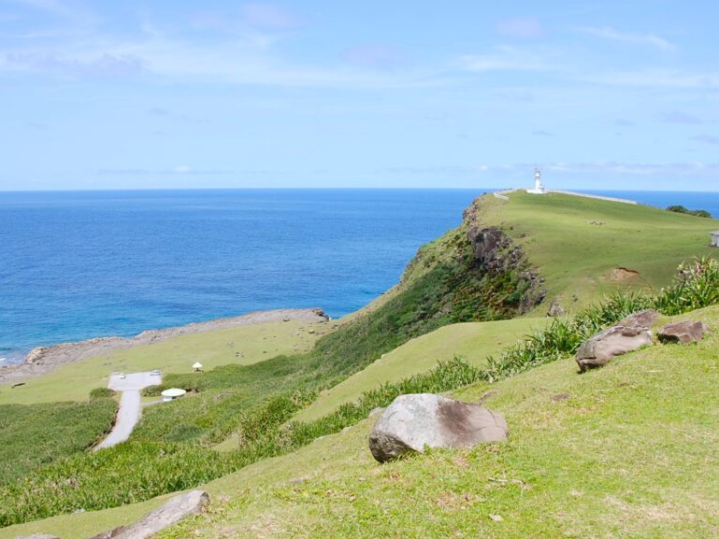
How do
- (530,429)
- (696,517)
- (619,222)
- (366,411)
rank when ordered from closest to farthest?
(696,517) → (530,429) → (366,411) → (619,222)

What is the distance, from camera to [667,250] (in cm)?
3496

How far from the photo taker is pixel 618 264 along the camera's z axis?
3229 cm

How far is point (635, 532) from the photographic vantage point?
888 cm

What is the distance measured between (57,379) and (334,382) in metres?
32.9

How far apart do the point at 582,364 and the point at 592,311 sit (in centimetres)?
570

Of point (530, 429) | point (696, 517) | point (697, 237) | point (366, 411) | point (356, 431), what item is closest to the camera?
point (696, 517)

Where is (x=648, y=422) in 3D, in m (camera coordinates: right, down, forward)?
(5.65, 3.00, 12.58)

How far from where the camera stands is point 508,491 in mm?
10322

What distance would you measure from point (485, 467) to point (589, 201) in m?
56.7

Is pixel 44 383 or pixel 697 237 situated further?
pixel 44 383

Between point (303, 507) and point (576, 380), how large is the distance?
27.1 ft

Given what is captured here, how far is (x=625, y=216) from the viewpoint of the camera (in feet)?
181

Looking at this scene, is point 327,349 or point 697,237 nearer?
point 697,237

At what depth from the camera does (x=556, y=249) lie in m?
37.4

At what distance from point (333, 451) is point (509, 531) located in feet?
23.4

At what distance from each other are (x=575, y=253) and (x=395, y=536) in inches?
1179

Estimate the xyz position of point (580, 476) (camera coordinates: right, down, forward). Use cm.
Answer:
(364, 342, 1063)

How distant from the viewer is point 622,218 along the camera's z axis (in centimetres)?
5369

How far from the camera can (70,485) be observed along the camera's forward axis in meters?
20.6

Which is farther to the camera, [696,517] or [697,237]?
[697,237]

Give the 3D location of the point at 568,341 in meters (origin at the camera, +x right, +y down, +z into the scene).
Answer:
(6.52, 2.24, 20.11)

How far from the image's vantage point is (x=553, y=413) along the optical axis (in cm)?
1367
